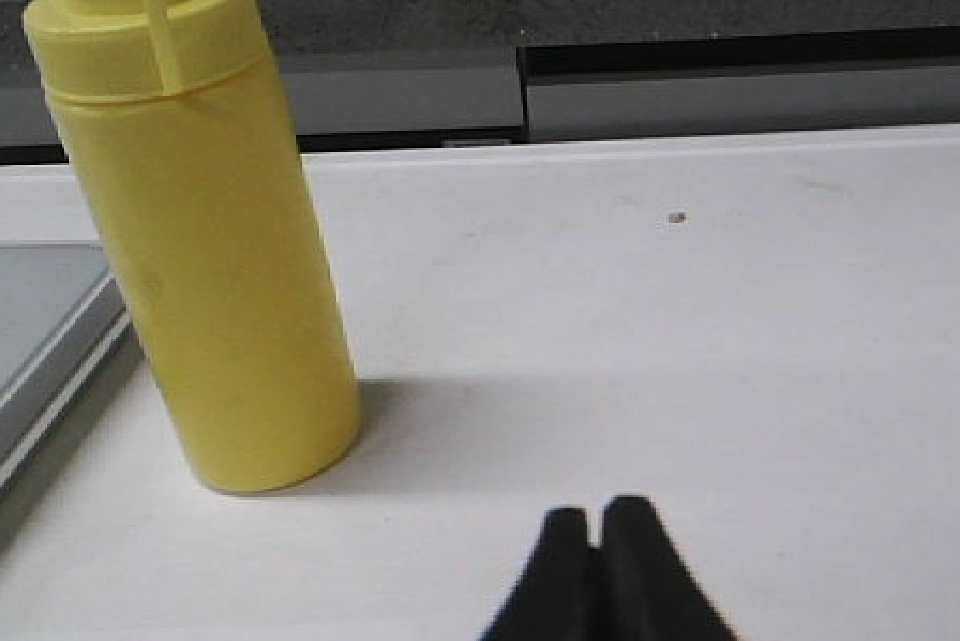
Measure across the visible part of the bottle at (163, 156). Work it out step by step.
Physical size ≈ 6.0 cm
Edge pixels: (81, 183), (291, 116)
Size in the image = √((291 - 81)² + (183 - 116)²) = 220 px
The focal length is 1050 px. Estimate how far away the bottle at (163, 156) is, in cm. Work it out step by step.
Depth = focal length · physical size / size in the image = 1050 · 6.0 / 220 = 28.6 cm
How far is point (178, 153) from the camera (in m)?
0.29
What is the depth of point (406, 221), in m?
0.52
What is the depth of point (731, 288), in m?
0.45
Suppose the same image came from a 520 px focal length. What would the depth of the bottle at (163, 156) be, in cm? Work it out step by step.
Depth = focal length · physical size / size in the image = 520 · 6.0 / 220 = 14.2 cm
